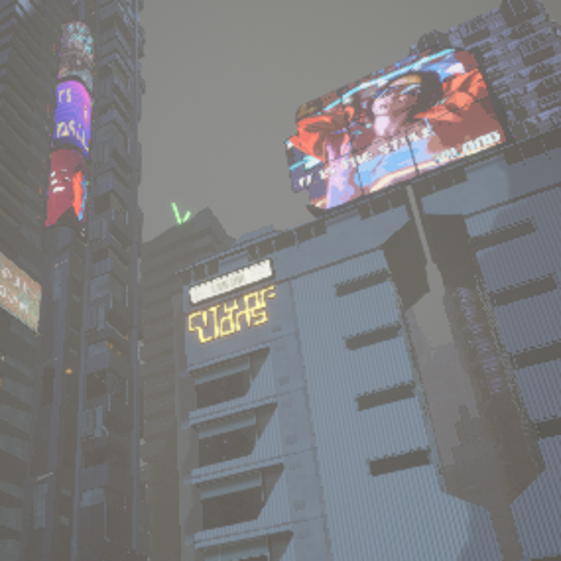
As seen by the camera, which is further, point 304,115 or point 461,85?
point 304,115

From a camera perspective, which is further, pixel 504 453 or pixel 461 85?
pixel 504 453

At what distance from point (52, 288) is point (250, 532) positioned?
32.9 meters

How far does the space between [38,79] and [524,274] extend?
197 feet

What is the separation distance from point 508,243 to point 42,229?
45.6 metres

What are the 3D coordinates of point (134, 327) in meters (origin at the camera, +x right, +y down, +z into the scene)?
(-15.80, 5.36, 66.92)

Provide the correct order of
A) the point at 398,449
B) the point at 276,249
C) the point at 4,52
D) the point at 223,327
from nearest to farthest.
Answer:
the point at 398,449 → the point at 223,327 → the point at 276,249 → the point at 4,52

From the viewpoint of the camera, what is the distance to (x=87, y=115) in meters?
83.2

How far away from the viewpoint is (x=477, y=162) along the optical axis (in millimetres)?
63424

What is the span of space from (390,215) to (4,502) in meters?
43.7

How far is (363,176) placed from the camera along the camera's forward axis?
67769 millimetres

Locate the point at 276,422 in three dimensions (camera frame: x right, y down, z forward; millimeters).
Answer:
(-436, 12868, 55175)

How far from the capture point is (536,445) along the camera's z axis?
48593 millimetres

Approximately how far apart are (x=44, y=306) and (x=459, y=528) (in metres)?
44.3

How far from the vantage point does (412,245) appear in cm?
6518

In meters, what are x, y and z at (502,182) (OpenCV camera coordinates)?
(19.42, -7.93, 61.12)

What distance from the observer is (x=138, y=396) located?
61919 mm

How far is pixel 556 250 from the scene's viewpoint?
181 feet

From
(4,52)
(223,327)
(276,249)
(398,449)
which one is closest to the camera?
(398,449)

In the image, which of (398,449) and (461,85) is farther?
(461,85)

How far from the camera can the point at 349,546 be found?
153ft

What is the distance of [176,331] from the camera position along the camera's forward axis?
6966cm

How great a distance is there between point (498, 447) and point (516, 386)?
91.4 feet
